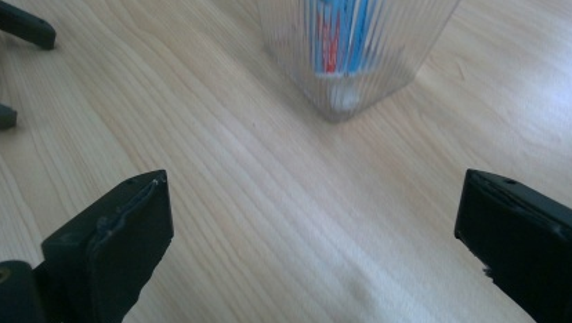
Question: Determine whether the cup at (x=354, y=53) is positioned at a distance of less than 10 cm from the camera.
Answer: No

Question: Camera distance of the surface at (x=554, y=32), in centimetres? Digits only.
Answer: 24.8

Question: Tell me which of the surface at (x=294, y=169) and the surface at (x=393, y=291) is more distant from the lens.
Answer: surface at (x=294, y=169)

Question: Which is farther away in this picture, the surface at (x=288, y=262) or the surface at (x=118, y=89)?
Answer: surface at (x=118, y=89)

